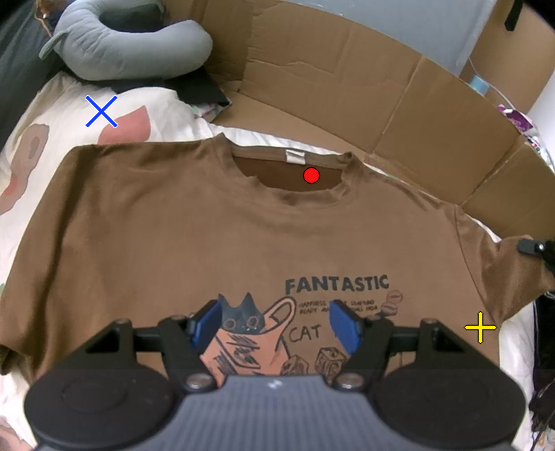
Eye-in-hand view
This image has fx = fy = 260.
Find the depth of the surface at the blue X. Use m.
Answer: 0.248 m
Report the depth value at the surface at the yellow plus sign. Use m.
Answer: 0.254 m
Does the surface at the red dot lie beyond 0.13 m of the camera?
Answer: Yes
